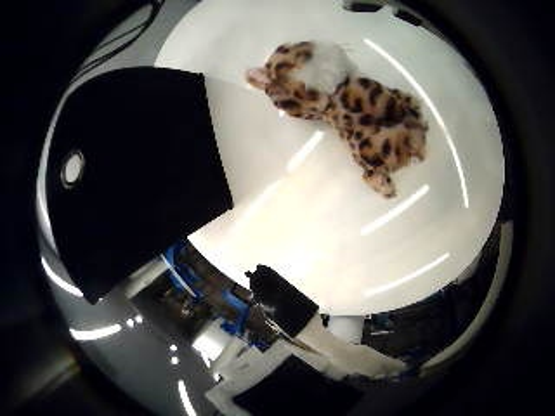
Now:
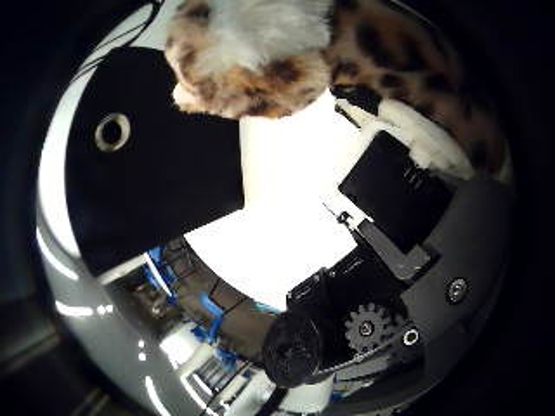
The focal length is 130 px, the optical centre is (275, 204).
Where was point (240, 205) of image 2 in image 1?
[229, 205]
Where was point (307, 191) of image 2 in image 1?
[299, 177]
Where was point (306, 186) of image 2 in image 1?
[296, 171]
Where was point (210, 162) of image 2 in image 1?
[178, 164]
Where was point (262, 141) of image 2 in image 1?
[236, 126]
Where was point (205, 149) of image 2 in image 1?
[169, 153]
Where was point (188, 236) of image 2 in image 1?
[193, 241]
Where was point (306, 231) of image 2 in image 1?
[306, 227]
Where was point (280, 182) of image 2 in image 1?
[264, 172]
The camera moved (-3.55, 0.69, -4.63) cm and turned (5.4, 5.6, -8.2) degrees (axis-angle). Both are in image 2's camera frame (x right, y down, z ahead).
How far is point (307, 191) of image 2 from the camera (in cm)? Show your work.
Same point in image 1: (299, 177)
Lens distortion: small
With the camera's turn undone = (299, 177) rotated by (-5.4, -5.6, 8.2) degrees = (288, 193)
Parallax in x = 288 - 307 = -19 px
Pixels from centre = 288 - 275 = 13 px
Depth = (focal length × move right - pixels from centre × move ahead) / parallax = (130 × (-3.55) - 13 × (-4.63)) / (-19) = (-461.5 - (-60.19)) / (-19) = -401.31 / (-19) = 21.1 cm
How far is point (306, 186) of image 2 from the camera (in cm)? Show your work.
Same point in image 1: (296, 171)
Lens distortion: small
With the camera's turn undone = (296, 171) rotated by (-5.4, -5.6, 8.2) degrees = (286, 186)
Parallax in x = 286 - 306 = -20 px
Pixels from centre = 286 - 275 = 11 px
Depth = (focal length × move right - pixels from centre × move ahead) / parallax = (130 × (-3.55) - 11 × (-4.63)) / (-20) = (-461.5 - (-50.93)) / (-20) = -410.57 / (-20) = 20.5 cm
